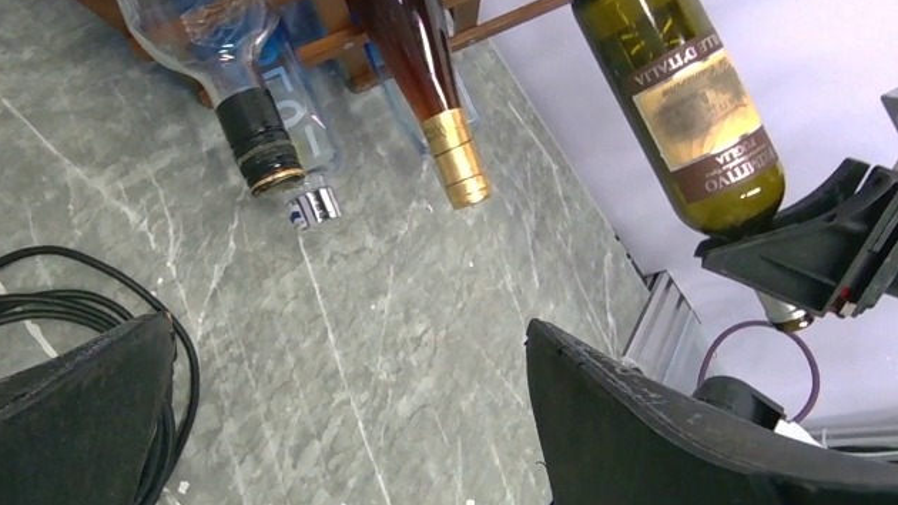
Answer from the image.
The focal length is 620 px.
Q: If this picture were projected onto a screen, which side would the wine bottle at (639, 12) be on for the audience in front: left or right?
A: right
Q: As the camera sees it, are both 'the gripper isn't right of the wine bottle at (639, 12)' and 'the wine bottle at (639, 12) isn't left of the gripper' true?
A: yes
